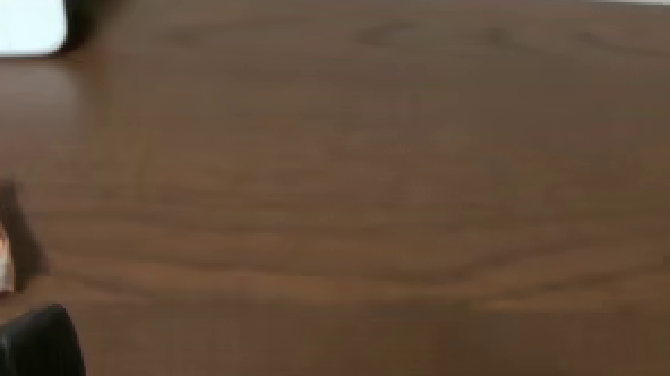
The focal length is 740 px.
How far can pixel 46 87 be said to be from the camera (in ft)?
1.548

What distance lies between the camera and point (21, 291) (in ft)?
1.108

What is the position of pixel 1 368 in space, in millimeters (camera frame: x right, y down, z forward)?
(-35, 19, 87)

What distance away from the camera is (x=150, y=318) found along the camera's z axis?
0.324 m

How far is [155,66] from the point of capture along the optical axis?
49.4 centimetres

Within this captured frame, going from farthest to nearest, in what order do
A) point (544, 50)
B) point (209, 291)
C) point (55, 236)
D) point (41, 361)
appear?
point (544, 50) → point (55, 236) → point (209, 291) → point (41, 361)

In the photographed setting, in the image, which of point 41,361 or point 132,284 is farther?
point 132,284

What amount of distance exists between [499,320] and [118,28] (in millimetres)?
355

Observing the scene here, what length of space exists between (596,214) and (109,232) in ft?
0.787

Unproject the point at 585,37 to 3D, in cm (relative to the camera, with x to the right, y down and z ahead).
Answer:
(19.2, -11.5, 53.5)

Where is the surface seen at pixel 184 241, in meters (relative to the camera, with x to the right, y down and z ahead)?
(-0.068, 0.024, 0.360)

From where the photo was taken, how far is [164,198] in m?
0.387

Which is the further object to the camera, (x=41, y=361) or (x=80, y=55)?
(x=80, y=55)

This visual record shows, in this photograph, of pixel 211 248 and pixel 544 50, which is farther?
pixel 544 50

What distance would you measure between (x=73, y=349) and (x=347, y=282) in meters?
0.241

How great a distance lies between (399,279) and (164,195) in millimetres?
129

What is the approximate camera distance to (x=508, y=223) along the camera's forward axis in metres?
0.367

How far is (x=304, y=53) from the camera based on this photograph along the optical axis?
510 mm

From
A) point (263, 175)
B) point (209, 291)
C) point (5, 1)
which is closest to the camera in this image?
point (209, 291)

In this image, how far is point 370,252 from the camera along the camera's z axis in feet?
1.156

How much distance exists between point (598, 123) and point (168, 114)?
26.0 cm

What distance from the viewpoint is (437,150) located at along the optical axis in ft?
1.371

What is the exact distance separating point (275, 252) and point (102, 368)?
87 mm
